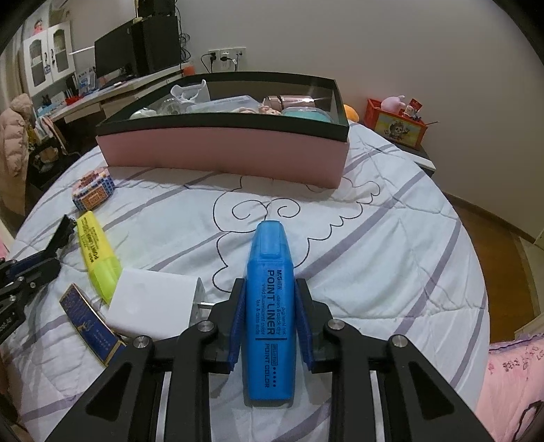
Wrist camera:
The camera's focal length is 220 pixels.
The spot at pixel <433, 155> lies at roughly 110.4 cm from the camera.
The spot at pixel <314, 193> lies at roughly 17.2 cm from the camera.
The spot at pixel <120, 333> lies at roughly 8.0 cm from the camera.
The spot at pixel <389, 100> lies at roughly 86.3 cm from the camera.
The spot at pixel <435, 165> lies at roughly 113.8 cm from the camera.
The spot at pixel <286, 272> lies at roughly 10.9 cm from the camera.
